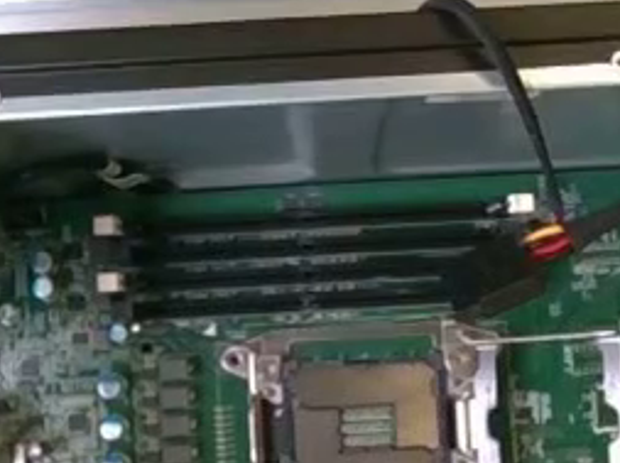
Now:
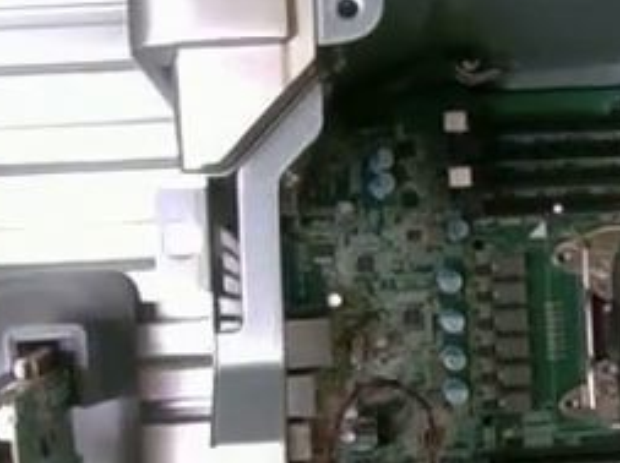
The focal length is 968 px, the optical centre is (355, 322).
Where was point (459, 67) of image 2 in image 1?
[100, 172]
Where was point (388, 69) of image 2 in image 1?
[14, 178]
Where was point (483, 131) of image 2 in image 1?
[146, 233]
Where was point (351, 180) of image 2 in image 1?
[17, 282]
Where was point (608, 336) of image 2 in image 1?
[278, 442]
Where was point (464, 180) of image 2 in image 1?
[112, 285]
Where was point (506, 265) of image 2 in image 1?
[169, 370]
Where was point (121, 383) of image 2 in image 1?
out of view
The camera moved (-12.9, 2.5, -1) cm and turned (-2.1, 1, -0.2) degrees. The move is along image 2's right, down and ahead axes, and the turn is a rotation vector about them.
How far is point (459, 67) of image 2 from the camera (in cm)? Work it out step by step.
In image 1: (100, 172)
Lens distortion: small
Without the rotation = (100, 172) rotated by (2.1, -1, 0.2) degrees = (81, 134)
Parallax in x = 81 − 459 = -378 px
Pixels from centre = 81 − 355 = -274 px
Depth = (focal length × move right − pixels from centre × move ahead) / parallax = (968 × (-12.9) − (-274) × (-1)) / (-378) = (-12487.2 − 274) / (-378) = -12761.2 / (-378) = 33.8 cm
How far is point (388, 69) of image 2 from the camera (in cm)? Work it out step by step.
In image 1: (14, 178)
Lens distortion: small
Without the rotation = (14, 178) rotated by (2.1, -1, 0.2) degrees = (-7, 139)
Parallax in x = -7 − 388 = -395 px
Pixels from centre = -7 − 355 = -362 px
Depth = (focal length × move right − pixels from centre × move ahead) / parallax = (968 × (-12.9) − (-362) × (-1)) / (-395) = (-12487.2 − 362) / (-395) = -12849.2 / (-395) = 32.5 cm
